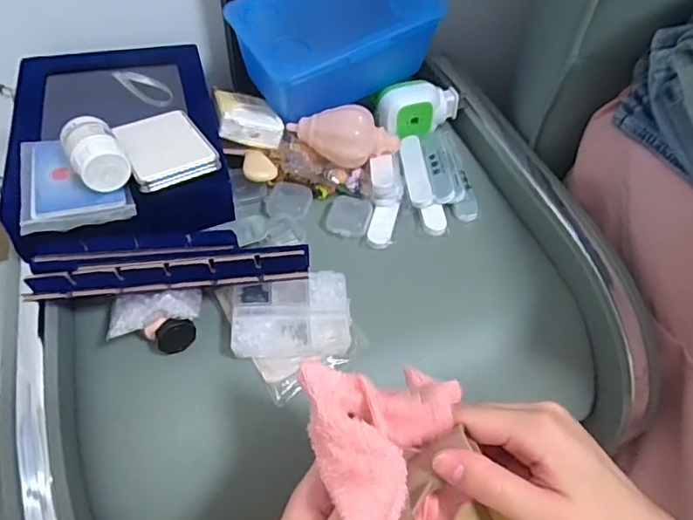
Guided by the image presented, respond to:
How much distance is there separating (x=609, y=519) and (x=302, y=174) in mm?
320

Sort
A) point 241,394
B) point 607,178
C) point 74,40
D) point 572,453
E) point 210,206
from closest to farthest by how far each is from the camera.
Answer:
1. point 572,453
2. point 241,394
3. point 210,206
4. point 607,178
5. point 74,40

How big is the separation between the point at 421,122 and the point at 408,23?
0.09m

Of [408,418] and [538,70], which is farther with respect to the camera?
[538,70]

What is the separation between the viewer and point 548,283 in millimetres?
436

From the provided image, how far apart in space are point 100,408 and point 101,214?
130 mm

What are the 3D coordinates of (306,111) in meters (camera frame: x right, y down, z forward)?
(-0.034, -0.128, 0.460)

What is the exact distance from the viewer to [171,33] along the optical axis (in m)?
0.83

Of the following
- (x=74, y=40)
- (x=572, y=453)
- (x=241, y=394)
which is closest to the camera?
(x=572, y=453)

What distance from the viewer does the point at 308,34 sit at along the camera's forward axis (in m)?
0.43

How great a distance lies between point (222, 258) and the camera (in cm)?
36.1

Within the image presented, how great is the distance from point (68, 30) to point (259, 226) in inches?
21.67

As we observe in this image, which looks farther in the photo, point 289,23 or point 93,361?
point 289,23

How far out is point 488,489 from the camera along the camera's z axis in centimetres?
23.0

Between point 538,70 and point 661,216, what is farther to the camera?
point 538,70

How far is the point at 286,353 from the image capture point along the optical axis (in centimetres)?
36.6

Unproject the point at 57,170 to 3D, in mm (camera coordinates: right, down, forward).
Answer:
(-199, -61, 368)

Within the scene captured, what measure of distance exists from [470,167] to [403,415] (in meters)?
0.31

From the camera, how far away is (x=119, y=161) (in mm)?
347

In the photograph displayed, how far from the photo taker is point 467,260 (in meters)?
0.45

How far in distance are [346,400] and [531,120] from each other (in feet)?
1.16

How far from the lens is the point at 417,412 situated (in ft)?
0.84

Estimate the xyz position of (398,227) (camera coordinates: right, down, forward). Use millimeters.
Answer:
(44, -28, 454)
